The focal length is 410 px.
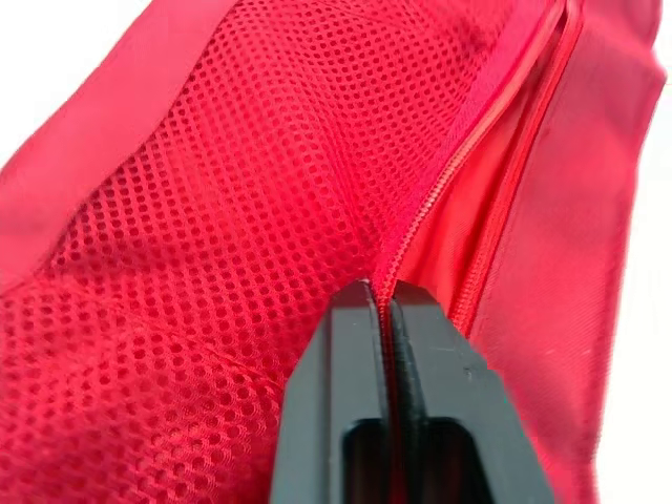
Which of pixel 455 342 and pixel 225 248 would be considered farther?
pixel 225 248

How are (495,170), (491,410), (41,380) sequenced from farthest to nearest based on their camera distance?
(495,170)
(41,380)
(491,410)

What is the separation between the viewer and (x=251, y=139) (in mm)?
121

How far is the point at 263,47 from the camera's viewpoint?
134 millimetres

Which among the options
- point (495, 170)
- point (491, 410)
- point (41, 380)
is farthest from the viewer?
point (495, 170)

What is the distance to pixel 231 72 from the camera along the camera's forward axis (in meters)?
0.131

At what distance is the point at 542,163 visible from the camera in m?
0.122

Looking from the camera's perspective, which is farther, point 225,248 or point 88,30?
point 88,30

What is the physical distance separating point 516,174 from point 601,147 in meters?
0.034

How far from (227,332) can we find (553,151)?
0.353ft

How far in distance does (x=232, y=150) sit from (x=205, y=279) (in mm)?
41

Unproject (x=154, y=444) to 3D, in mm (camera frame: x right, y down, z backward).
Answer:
(-37, 39, -82)

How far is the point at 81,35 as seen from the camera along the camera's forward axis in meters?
0.151

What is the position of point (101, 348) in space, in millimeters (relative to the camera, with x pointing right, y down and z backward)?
(-53, 22, -92)

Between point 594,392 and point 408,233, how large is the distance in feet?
0.189

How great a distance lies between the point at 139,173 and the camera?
0.385 ft

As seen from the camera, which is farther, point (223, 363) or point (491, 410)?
point (223, 363)

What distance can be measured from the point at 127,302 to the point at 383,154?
0.260ft

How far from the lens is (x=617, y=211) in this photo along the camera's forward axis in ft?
0.385

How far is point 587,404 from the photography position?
0.094 metres

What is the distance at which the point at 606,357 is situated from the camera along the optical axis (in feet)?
0.321

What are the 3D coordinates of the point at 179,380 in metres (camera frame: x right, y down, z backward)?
(-0.034, 0.028, -0.089)
